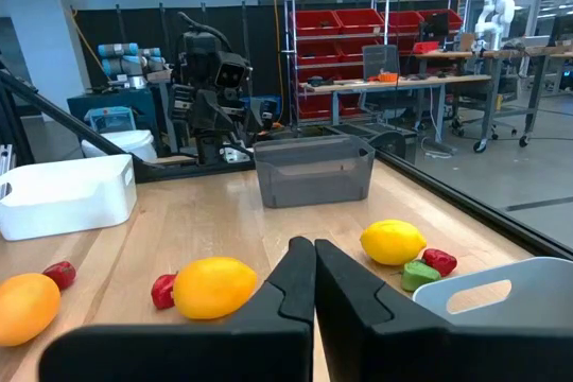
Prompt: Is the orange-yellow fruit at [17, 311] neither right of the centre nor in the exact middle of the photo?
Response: yes

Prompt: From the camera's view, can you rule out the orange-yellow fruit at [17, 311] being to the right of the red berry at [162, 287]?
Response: yes

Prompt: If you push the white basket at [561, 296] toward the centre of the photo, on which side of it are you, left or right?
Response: right

